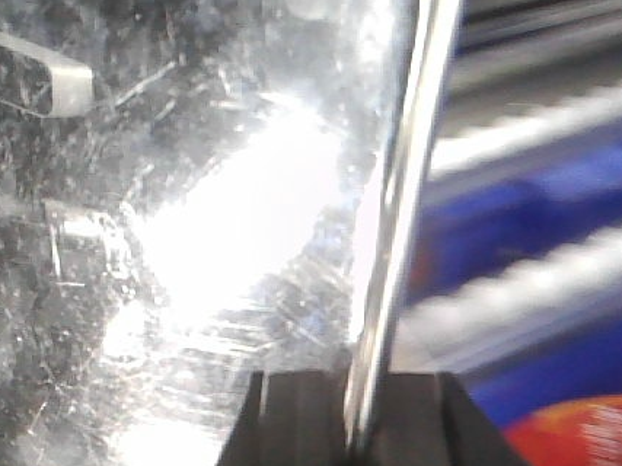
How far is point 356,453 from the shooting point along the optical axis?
0.347ft

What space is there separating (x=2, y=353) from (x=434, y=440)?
0.387 ft

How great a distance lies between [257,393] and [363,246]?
0.04 metres

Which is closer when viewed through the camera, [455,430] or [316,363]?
[455,430]

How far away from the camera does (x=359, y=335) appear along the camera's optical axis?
0.13 metres

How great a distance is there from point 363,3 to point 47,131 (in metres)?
0.08

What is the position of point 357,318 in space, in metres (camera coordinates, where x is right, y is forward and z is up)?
(0.009, 0.136, -0.016)

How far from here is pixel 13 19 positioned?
161mm

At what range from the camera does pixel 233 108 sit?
15.1 centimetres

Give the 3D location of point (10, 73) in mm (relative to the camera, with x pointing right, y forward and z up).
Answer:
(-66, 163, 35)

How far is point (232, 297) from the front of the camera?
154 mm

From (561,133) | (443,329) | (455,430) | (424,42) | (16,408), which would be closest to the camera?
(455,430)

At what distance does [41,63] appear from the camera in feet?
0.53

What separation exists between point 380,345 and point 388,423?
2.2 centimetres

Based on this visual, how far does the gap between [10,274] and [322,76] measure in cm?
8.5

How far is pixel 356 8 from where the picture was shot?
0.14 metres

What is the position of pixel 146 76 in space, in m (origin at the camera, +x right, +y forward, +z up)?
(-0.035, 0.154, 0.033)

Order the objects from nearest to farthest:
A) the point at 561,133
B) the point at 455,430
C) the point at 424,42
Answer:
1. the point at 455,430
2. the point at 424,42
3. the point at 561,133

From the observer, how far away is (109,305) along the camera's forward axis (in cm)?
16.2

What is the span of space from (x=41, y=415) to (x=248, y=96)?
0.294 feet

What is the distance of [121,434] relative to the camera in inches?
6.55

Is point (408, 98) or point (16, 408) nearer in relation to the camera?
point (408, 98)

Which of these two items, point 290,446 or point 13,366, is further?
point 13,366
